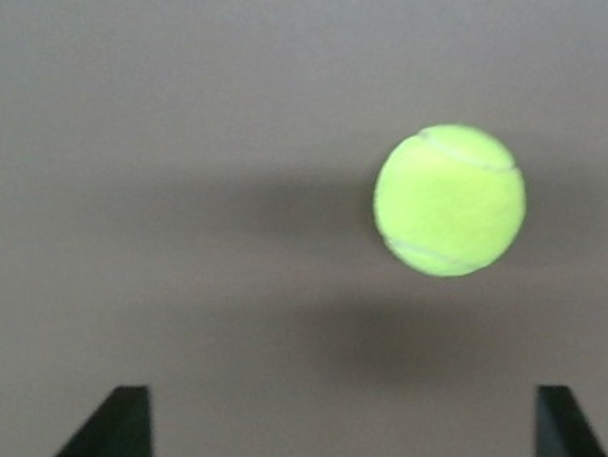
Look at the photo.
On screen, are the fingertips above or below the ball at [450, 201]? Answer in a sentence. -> The fingertips appear below the ball at [450, 201] in the 2D image.
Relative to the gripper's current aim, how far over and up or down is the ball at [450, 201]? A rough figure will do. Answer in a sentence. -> Aiming the tool tip at the ball at [450, 201] without moving forward requires 36 millimetres right and 27 millimetres up.
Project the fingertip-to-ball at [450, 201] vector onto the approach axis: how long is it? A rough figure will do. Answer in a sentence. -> Looking down the gripper's axis, the fingertips are behind the ball at [450, 201] by 123 millimetres.
